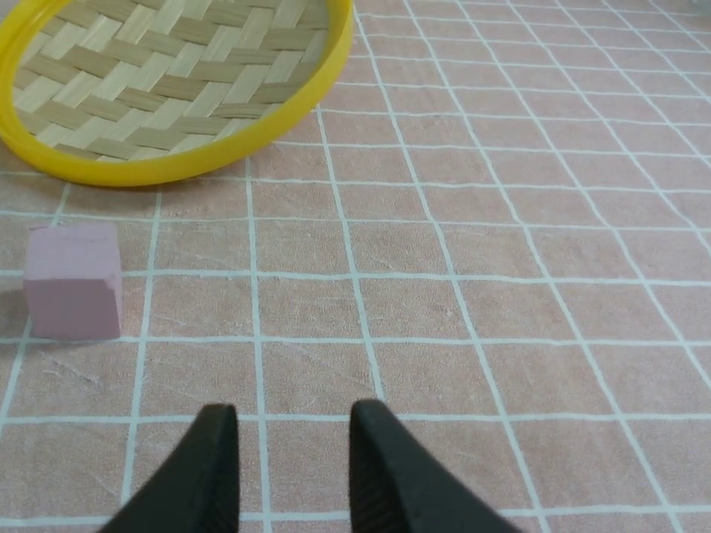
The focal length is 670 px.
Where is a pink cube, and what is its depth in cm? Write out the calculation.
Position in the image: (71, 269)
Edges: (72, 225), (72, 340)
Apparent size = 340 - 225 = 115 px
Real size ≈ 4.7 cm
Distance from the camera = focal length × real size / apparent size = 670 × 4.7 / 115 = 27.4 cm
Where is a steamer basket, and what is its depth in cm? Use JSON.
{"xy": [137, 89], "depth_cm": 40.5}
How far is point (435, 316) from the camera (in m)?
0.301
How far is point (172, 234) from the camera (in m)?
0.331
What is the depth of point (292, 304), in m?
0.301
